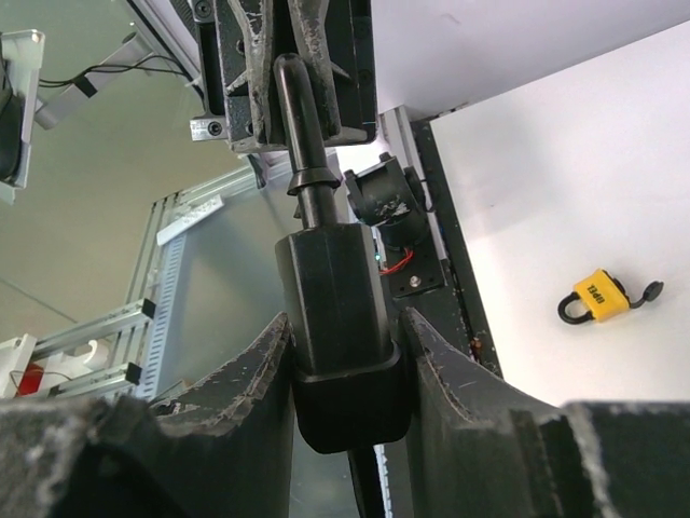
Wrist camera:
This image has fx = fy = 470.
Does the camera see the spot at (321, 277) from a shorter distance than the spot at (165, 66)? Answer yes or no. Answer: Yes.
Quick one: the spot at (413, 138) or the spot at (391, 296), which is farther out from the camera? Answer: The spot at (413, 138).
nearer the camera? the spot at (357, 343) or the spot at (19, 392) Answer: The spot at (357, 343).
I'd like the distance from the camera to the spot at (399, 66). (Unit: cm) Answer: Around 79.5 centimeters.
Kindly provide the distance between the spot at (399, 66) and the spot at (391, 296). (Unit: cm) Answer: Around 42.4 centimeters.
